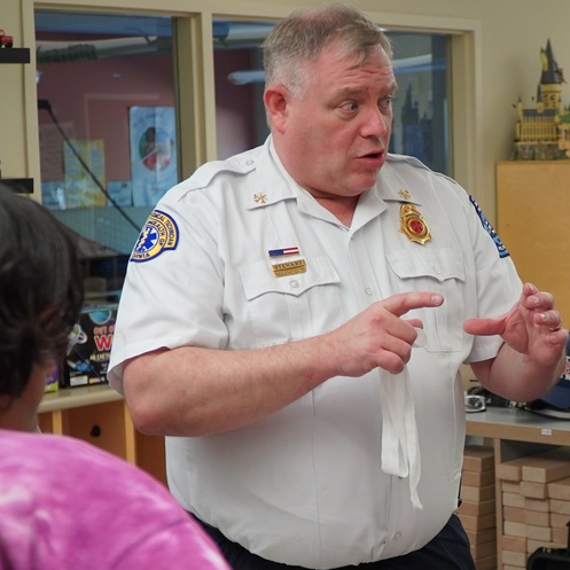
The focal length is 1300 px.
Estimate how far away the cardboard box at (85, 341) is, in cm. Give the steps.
Edges: (93, 305), (82, 386)
Actual size ≈ 29.2 cm
Size in the image = √((93 − 82)² + (386 − 305)²) = 82 px
Depth = focal length × actual size ÷ size in the image = 1300 × 29.2 ÷ 82 = 462.9 cm
